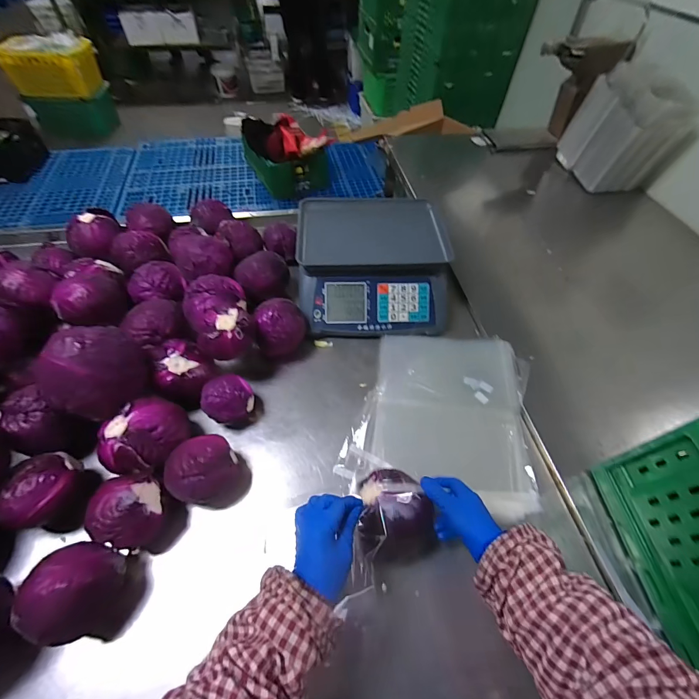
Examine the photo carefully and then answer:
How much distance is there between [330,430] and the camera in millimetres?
630

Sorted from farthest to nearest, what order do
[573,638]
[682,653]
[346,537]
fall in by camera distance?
[682,653]
[346,537]
[573,638]

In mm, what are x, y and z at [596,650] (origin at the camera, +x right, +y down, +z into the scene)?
(207, 251, 282)

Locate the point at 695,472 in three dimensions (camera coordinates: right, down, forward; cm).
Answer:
(42.3, 15.1, 41.2)

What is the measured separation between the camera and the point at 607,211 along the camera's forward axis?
1.148 m

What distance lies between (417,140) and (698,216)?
1.212m

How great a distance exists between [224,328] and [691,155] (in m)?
1.427

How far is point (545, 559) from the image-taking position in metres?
0.353

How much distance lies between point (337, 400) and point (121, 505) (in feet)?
1.218

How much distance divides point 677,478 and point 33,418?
0.917 meters

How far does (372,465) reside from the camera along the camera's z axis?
58.3cm

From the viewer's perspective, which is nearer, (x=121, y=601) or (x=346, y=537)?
(x=346, y=537)

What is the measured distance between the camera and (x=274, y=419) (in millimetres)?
646

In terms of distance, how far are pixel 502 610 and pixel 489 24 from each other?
84.94 inches

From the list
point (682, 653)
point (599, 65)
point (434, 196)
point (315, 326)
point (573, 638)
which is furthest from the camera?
point (434, 196)

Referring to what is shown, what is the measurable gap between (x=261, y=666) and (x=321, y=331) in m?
0.546

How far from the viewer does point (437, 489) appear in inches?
18.02

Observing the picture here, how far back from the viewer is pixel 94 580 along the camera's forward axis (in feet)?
1.358

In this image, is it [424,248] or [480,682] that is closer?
[480,682]

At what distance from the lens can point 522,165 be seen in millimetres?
1542

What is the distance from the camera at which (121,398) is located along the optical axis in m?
0.543

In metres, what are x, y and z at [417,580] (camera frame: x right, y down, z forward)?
(0.101, 0.341, 0.498)

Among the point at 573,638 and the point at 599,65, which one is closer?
the point at 573,638
